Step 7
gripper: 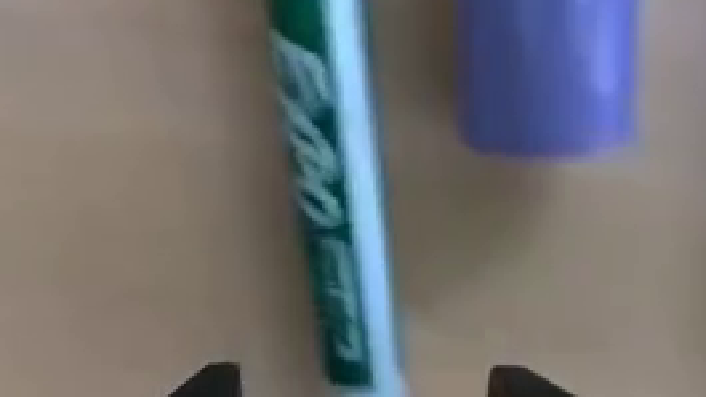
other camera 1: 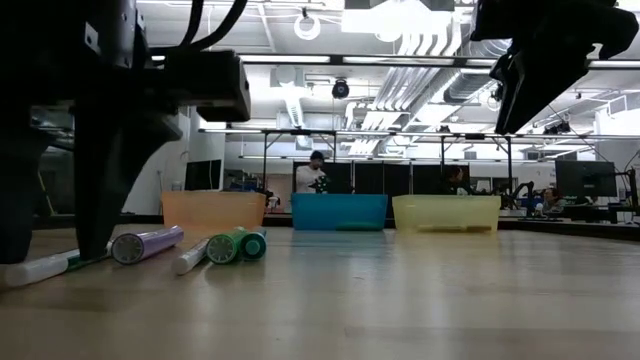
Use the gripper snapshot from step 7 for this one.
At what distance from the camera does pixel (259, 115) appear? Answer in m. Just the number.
0.105
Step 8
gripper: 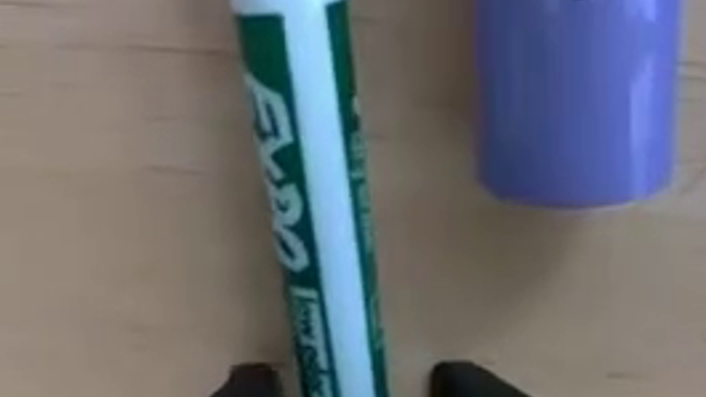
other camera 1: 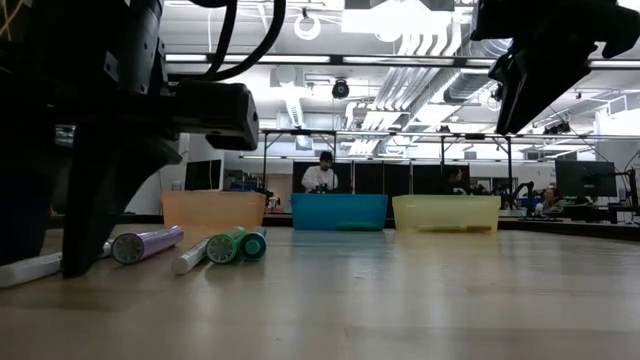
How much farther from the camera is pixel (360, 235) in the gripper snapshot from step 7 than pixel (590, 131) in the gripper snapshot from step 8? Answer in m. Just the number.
0.029
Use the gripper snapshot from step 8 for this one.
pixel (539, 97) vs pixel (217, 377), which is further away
pixel (217, 377)
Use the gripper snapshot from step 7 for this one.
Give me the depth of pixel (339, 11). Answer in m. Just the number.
0.093
